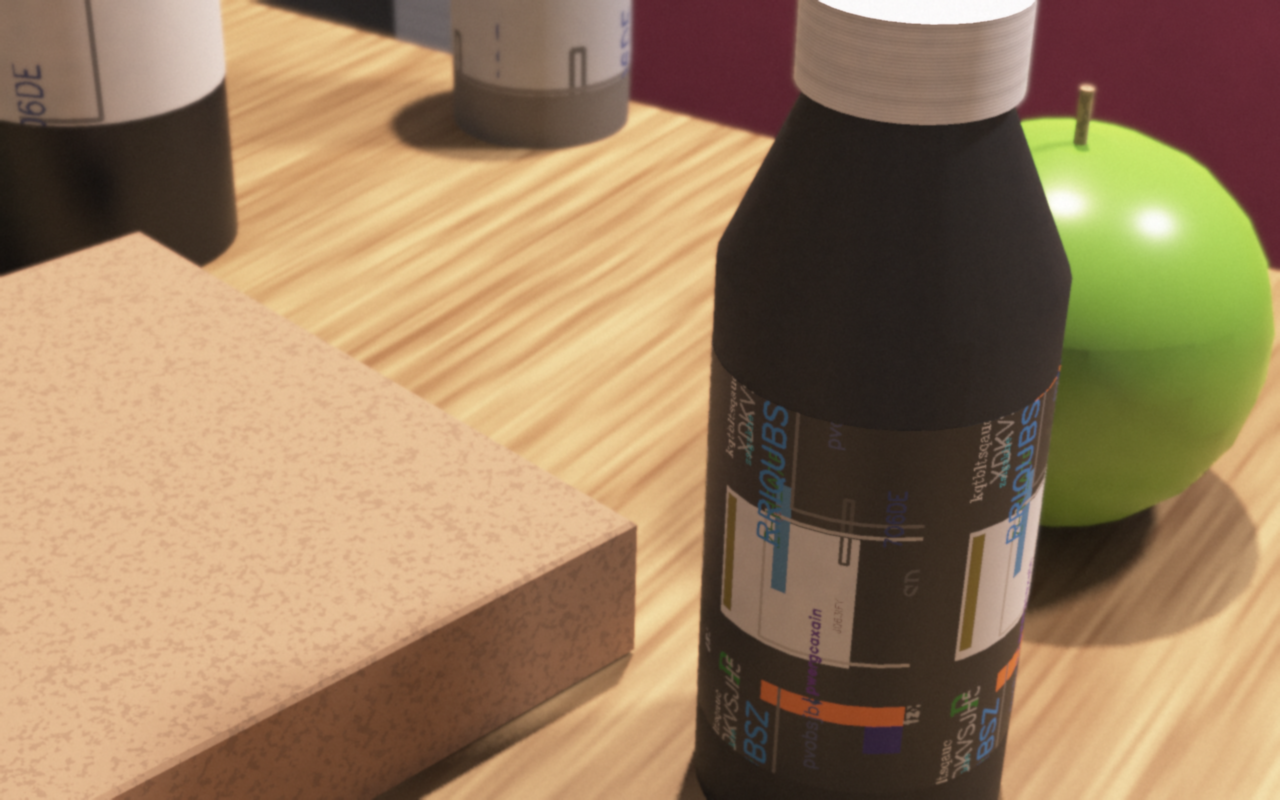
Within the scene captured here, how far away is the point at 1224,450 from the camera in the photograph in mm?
362

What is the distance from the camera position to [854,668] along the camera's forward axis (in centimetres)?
28.1

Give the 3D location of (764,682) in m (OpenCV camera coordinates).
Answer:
(0.018, 0.040, 0.289)

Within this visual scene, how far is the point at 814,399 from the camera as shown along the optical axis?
0.861 ft

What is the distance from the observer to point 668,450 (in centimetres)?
40.1

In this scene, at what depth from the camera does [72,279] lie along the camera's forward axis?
40.1 cm

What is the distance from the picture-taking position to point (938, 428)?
0.858 ft

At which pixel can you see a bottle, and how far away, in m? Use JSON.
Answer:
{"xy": [879, 415], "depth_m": 0.260}

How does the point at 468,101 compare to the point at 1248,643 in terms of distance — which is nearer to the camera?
the point at 1248,643

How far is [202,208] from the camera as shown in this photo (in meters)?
0.46

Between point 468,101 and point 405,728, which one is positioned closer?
point 405,728

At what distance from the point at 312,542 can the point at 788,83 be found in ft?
2.15

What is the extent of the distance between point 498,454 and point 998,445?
0.354ft

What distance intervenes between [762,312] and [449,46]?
9.316 feet

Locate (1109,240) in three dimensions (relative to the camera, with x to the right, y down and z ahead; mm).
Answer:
(79, -27, 339)

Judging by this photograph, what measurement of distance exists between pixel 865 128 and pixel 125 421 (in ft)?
0.53

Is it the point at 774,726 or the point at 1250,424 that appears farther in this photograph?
the point at 1250,424

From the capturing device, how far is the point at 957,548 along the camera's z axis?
272 millimetres
